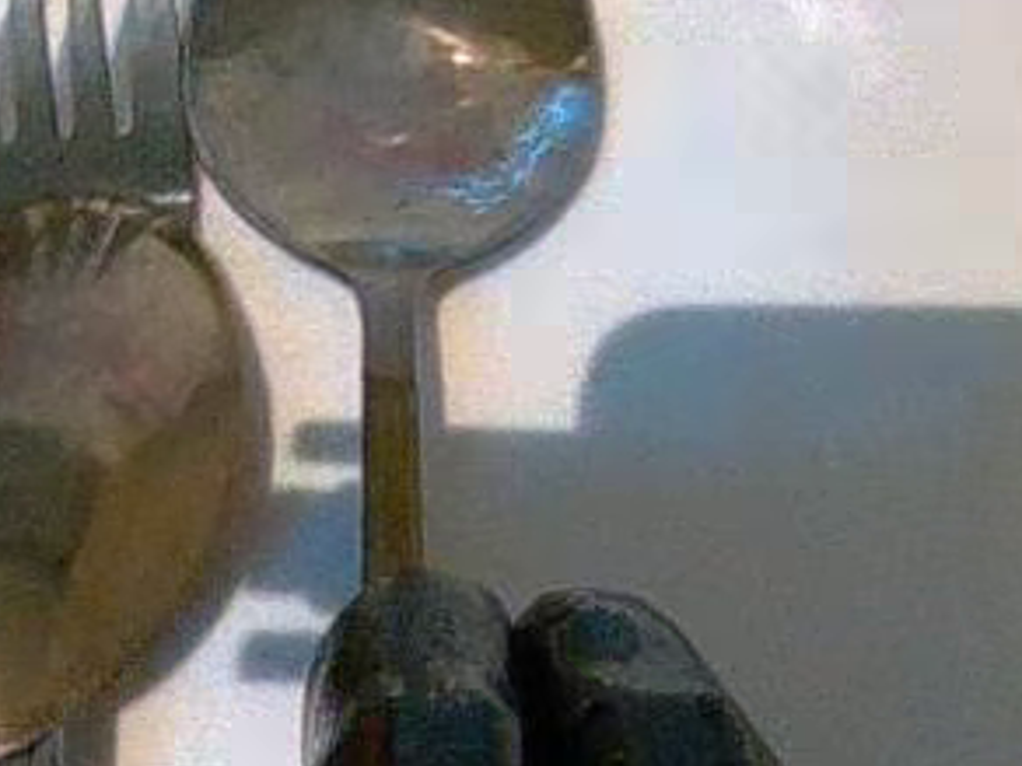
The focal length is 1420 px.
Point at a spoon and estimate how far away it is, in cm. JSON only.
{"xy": [393, 61], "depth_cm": 13.0}
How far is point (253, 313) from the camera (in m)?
0.120
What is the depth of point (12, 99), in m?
0.130
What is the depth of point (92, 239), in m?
0.123
